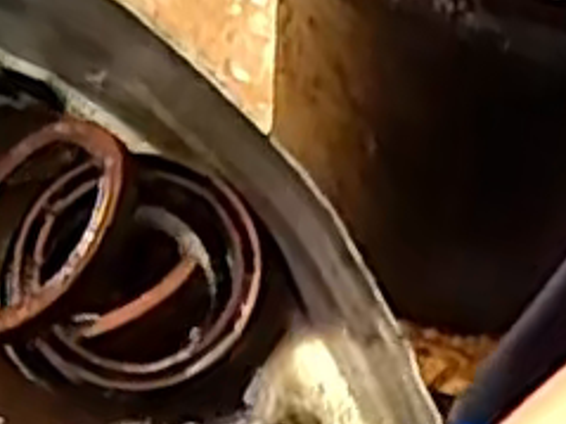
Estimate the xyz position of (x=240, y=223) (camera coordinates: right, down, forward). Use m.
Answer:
(-0.015, 0.004, 0.497)

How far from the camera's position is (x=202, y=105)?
48.0cm

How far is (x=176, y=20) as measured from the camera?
3.047 feet

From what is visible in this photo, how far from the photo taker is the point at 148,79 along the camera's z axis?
508mm

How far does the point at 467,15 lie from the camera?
566mm

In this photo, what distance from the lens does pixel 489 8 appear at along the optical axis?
56.0 cm

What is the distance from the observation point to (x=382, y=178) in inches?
27.99

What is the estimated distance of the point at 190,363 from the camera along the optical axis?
0.484 m

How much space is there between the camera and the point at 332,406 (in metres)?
0.481

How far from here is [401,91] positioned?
638 millimetres
